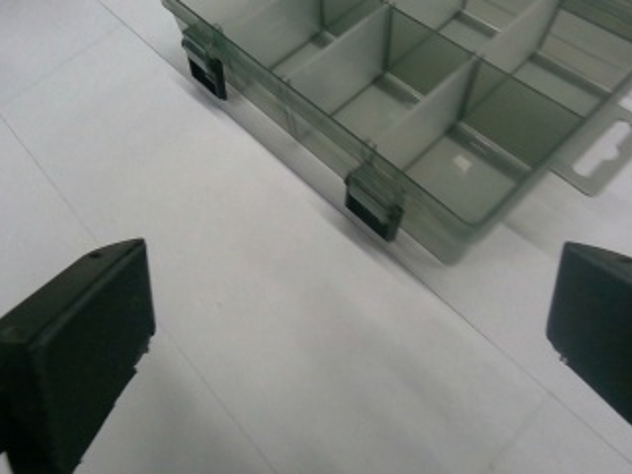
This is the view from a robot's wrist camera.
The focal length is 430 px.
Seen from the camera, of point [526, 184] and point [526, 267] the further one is point [526, 267].
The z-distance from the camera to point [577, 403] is 157 mm.
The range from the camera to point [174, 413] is 169 mm.
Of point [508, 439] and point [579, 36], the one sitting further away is point [579, 36].
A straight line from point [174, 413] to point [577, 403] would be 152 mm long.
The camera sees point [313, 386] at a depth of 168 mm.
